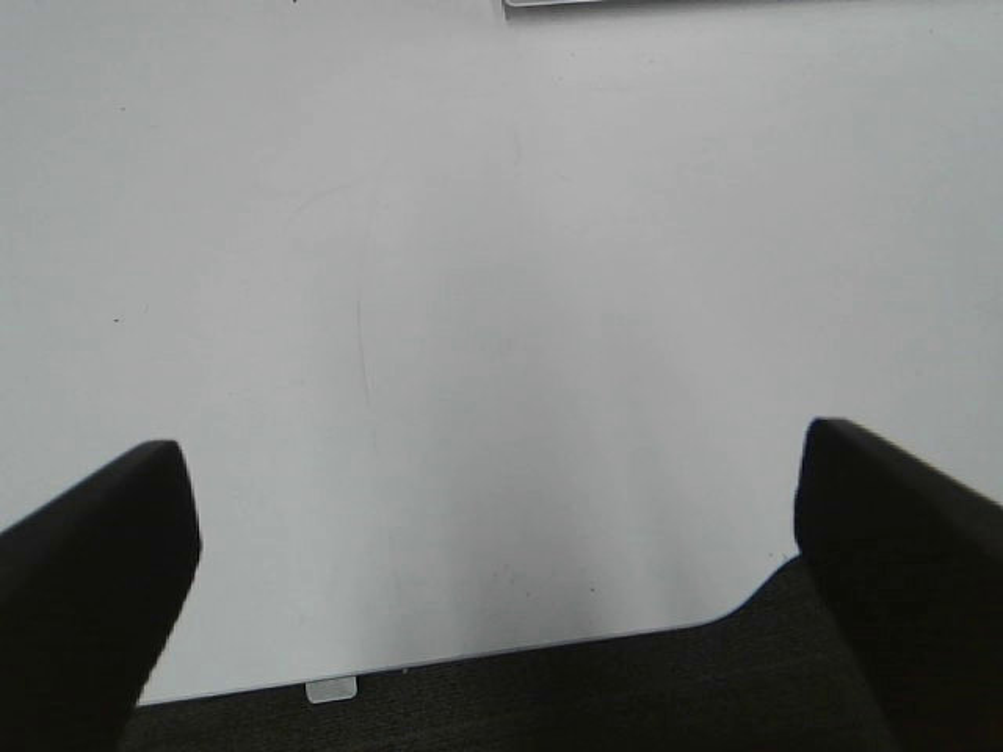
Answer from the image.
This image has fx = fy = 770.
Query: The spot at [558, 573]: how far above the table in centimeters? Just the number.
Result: 0.0
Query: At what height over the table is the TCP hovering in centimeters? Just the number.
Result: 22.2
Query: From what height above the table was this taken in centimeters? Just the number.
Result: 34.5
